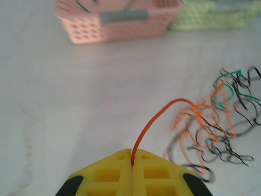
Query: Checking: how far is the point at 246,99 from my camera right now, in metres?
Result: 0.327
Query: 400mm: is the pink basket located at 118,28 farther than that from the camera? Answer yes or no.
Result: No
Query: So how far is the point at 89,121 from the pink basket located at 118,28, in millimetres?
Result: 174
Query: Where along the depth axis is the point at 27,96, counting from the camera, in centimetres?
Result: 28.0
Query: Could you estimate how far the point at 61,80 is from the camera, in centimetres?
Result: 29.6
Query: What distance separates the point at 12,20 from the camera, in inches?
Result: 12.6
